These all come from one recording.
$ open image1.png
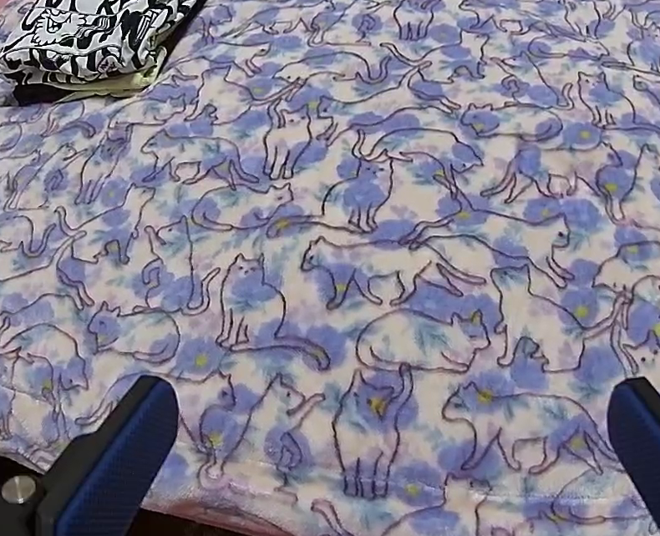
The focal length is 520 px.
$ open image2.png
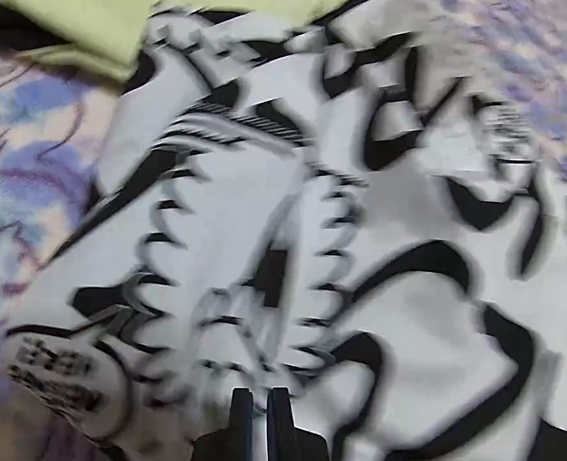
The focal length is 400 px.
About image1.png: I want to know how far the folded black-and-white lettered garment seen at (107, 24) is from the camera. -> Roughly 64.4 centimeters
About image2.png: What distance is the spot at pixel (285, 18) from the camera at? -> Roughly 21.9 centimeters
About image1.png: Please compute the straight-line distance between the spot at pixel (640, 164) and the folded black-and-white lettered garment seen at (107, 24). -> Roughly 73.6 centimeters
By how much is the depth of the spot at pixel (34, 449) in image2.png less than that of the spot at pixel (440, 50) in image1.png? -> 48.2 centimeters
